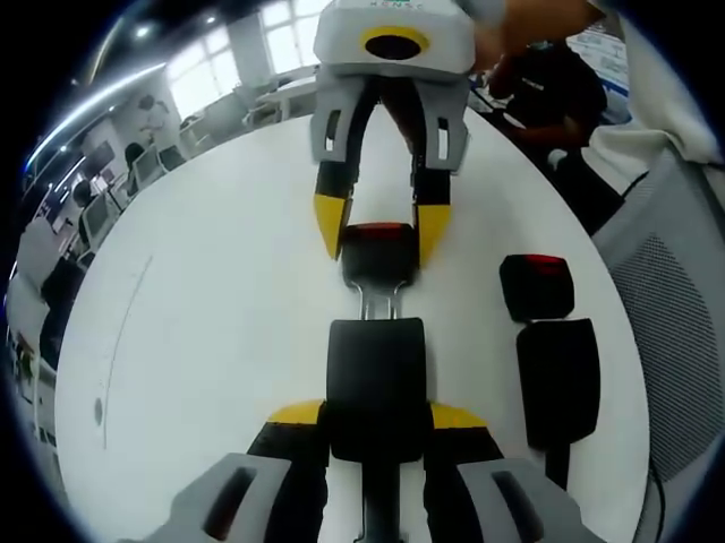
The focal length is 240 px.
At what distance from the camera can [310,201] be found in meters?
0.234

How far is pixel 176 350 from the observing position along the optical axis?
0.154 m

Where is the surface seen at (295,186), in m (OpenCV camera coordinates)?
(-0.092, -0.120, 0.257)

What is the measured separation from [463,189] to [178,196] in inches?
19.38

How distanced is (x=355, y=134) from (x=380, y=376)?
14.3 cm

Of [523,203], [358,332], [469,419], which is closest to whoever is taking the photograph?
[469,419]

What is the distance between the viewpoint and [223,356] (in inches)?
5.87

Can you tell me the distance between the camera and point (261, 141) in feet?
1.296

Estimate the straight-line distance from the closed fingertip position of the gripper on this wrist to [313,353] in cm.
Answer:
5.4

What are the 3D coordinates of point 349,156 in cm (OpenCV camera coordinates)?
(-1.4, -8.3, 13.6)

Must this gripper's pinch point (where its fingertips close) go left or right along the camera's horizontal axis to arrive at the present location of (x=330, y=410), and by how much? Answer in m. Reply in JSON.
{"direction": "left", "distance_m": 0.022}

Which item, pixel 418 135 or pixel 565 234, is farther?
pixel 565 234

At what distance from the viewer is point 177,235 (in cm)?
24.8

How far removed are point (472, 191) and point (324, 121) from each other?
0.166 metres

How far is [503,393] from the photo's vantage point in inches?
4.68

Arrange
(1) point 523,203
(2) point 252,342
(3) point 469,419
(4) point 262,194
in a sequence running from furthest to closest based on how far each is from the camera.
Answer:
(4) point 262,194
(1) point 523,203
(2) point 252,342
(3) point 469,419

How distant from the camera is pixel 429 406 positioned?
9.5 centimetres

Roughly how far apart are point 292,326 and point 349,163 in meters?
0.115

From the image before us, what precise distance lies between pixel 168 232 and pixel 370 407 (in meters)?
0.378

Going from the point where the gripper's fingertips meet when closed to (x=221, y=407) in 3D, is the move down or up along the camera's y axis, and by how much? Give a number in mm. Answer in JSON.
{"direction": "down", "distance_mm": 25}

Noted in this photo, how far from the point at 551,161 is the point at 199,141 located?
2.874m

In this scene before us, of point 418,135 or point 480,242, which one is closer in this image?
point 418,135

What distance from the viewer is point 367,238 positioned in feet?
0.524

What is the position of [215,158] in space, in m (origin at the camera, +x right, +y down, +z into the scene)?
(-0.356, -0.292, 0.404)

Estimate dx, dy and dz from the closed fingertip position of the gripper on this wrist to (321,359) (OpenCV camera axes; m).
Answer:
(-0.036, -0.013, 0.029)

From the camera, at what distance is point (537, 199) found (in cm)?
21.0

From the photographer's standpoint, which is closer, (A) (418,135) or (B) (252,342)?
(A) (418,135)
